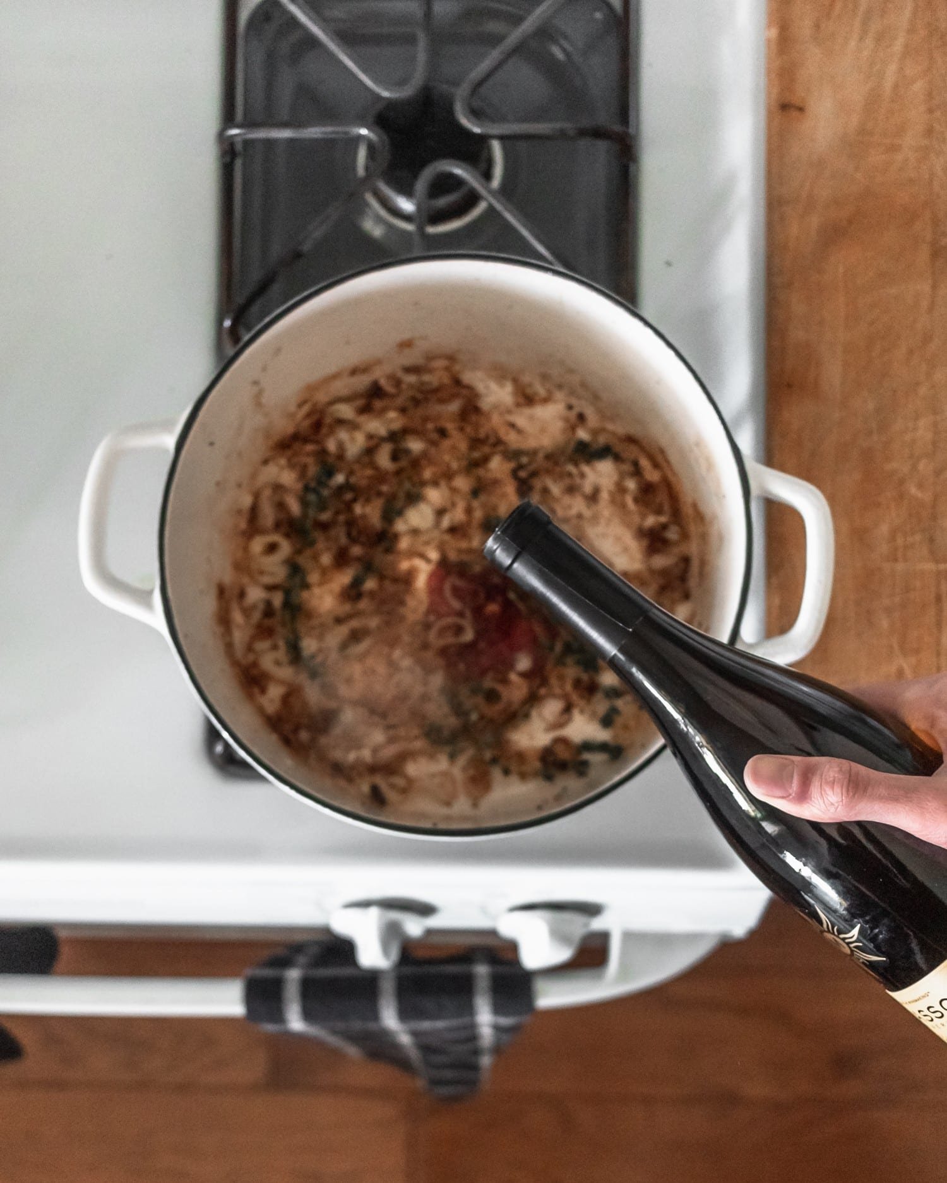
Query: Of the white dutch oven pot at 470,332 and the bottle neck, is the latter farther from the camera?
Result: No
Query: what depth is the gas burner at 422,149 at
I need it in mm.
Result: 733 mm, roughly.
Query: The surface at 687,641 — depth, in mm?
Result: 656 mm.
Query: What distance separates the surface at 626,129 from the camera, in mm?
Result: About 721 mm from the camera.
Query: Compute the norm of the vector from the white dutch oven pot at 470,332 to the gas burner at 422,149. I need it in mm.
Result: About 92 mm.
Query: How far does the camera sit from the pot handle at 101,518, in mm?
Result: 649 mm, roughly.
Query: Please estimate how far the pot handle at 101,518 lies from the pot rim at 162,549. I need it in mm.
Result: I get 30 mm.
